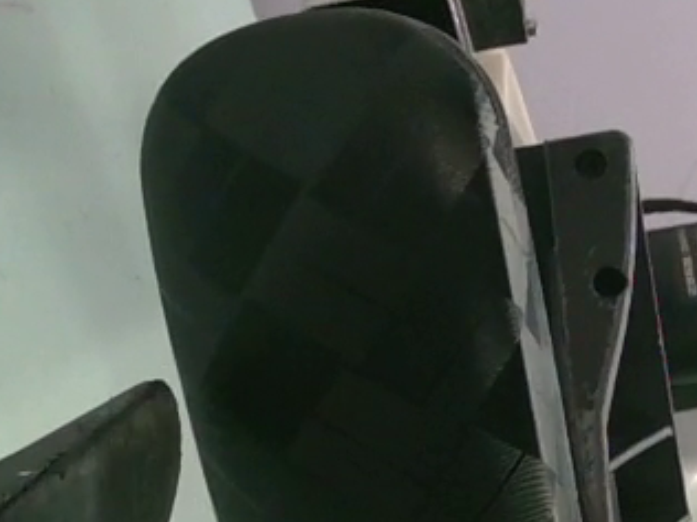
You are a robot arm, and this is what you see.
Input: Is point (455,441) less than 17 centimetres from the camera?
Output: Yes.
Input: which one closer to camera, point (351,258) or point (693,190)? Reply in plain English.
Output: Point (351,258) is closest.
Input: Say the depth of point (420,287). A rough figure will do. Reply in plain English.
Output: Roughly 14 centimetres from the viewpoint.
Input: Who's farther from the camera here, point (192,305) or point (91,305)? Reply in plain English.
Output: The more distant is point (91,305).
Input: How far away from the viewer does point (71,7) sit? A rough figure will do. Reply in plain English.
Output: Close to 55 centimetres.
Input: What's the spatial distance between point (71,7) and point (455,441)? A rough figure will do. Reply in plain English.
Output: My estimate is 48 centimetres.
